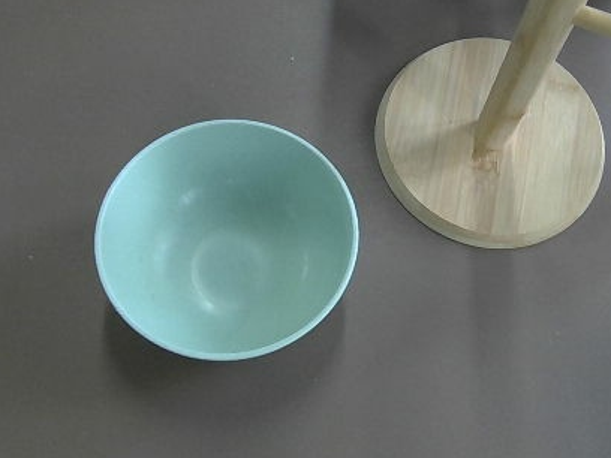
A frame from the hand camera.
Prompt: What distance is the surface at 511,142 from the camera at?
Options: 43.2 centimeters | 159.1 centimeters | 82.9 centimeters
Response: 43.2 centimeters

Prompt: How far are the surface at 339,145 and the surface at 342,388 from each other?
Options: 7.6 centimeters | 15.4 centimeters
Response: 15.4 centimeters

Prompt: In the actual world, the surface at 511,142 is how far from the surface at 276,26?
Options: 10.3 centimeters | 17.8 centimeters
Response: 17.8 centimeters

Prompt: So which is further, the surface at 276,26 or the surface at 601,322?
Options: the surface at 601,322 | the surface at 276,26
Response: the surface at 276,26

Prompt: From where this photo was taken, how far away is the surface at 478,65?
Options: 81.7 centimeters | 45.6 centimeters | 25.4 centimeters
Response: 45.6 centimeters

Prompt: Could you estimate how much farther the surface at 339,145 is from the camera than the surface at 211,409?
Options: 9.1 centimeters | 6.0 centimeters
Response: 6.0 centimeters

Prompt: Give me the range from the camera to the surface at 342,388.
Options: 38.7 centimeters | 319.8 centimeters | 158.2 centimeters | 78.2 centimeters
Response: 38.7 centimeters

